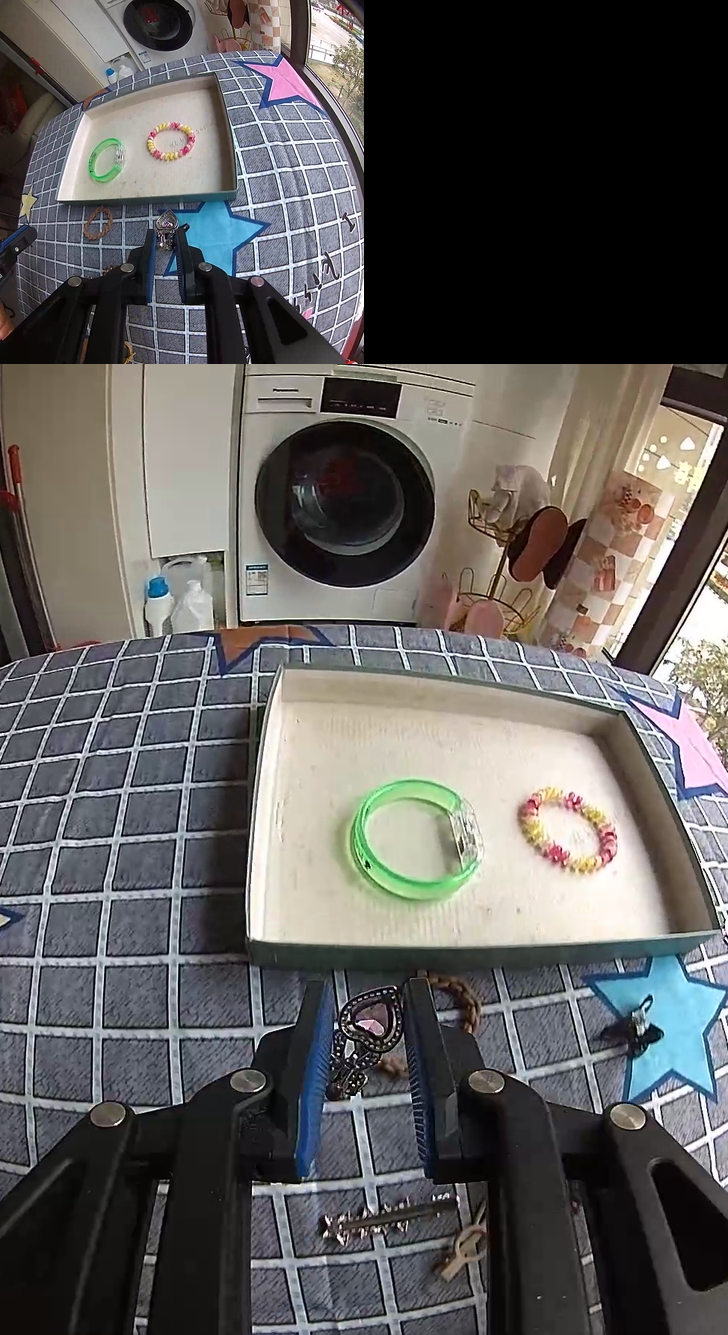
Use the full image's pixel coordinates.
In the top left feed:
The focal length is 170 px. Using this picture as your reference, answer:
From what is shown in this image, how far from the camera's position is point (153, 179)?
0.780 feet

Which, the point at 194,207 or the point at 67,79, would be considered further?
the point at 67,79

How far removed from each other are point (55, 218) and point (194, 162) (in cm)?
29.2

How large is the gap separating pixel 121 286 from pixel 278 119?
0.28 meters

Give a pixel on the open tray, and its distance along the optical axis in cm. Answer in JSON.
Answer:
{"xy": [147, 200], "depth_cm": 20.7}

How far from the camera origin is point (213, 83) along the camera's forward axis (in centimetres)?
26.5

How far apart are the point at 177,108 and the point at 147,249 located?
0.25 m

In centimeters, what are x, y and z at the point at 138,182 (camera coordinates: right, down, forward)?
(-6.2, 0.0, 24.2)

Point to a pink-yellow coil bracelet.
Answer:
(170,141)

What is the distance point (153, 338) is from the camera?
157mm

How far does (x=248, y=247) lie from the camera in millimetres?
179

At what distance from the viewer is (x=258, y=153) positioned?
0.21 m

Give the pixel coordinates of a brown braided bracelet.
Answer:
[98, 222]

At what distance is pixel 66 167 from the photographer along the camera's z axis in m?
0.27

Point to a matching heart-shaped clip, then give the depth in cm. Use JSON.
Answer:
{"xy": [166, 224], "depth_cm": 12.9}

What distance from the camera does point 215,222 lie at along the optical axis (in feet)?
0.65

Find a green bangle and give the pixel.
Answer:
(106, 159)

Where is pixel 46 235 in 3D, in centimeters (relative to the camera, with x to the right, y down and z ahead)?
(-28.4, 11.2, 26.7)

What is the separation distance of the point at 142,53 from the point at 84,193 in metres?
1.30

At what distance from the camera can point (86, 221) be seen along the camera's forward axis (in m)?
0.24

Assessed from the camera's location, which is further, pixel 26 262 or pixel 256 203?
pixel 26 262

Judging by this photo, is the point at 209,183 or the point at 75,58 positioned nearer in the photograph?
the point at 209,183
